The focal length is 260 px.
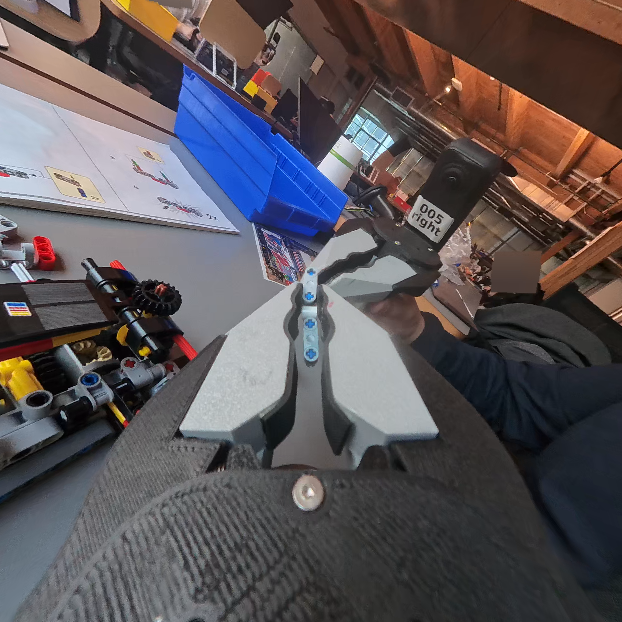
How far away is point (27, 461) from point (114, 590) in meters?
0.09

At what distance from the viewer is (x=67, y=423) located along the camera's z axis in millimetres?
101

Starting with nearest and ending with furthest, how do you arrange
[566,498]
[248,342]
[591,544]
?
[248,342] → [591,544] → [566,498]

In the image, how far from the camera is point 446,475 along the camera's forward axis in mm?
56

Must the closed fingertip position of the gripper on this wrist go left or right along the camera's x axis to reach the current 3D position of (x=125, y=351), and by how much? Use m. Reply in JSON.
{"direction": "left", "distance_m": 0.101}

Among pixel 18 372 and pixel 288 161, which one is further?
pixel 288 161

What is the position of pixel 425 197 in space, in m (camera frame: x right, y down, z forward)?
(0.103, -0.102, 0.234)

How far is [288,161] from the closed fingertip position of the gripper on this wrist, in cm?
53.0

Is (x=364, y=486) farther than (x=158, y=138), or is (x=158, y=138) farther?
(x=158, y=138)

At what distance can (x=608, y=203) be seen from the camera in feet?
15.08

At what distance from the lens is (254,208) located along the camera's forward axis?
38.7 cm

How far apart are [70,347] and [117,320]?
1.53 inches

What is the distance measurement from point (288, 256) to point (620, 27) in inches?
168.91

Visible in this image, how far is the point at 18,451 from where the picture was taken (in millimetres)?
90

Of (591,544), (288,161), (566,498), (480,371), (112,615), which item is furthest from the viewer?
(288,161)

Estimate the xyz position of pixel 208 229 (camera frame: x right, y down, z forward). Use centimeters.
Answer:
(-12.1, -9.6, 30.6)

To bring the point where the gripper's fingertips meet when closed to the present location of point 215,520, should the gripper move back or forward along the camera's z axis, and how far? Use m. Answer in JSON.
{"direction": "back", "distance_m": 0.106}

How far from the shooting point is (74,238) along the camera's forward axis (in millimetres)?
188

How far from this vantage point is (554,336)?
81.2cm

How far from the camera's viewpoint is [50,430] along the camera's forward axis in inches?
3.87

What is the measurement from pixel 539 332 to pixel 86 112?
1.18 meters

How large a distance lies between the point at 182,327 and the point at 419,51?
6.65m

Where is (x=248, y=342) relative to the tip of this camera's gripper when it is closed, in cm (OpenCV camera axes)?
(-2.2, 2.6, -6.1)

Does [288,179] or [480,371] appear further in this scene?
[288,179]

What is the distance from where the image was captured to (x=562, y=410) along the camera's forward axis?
0.32m

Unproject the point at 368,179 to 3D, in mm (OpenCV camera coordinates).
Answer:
(748, -1695, 3376)
